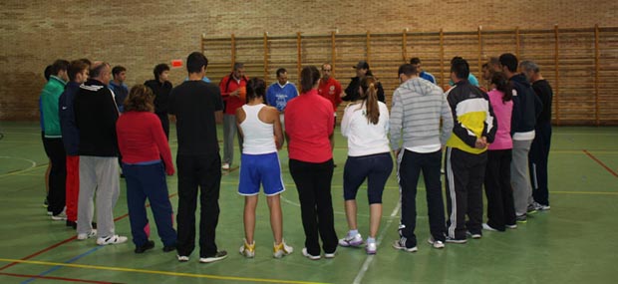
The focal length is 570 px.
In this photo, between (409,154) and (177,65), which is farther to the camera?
(177,65)

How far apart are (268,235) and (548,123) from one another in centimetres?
382

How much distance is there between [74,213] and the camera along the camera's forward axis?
6.72m

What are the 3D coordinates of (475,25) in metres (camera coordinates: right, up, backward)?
(5.17, 3.61, -17.66)

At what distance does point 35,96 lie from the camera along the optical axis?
21344 millimetres

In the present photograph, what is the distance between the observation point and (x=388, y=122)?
215 inches

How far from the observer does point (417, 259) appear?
539 centimetres

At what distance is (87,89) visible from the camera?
5848 millimetres

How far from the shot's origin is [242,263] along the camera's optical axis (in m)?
5.39

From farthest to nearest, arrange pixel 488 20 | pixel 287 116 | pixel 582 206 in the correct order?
pixel 488 20 → pixel 582 206 → pixel 287 116

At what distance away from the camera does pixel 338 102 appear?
10070mm

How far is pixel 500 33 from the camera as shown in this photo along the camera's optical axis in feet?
57.7

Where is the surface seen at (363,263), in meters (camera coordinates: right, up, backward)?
(0.50, -1.13, -5.30)

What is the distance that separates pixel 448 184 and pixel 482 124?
71 cm

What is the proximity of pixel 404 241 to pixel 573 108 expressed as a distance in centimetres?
1411

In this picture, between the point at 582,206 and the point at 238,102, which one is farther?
the point at 238,102

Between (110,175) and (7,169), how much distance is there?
621 cm

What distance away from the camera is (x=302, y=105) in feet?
17.1

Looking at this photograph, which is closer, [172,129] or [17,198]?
[17,198]

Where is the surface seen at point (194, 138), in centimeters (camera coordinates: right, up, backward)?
(-104, 4, -518)

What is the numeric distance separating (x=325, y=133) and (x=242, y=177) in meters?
0.88

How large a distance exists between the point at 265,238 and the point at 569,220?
3581mm

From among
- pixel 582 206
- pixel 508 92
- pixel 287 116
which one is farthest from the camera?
pixel 582 206
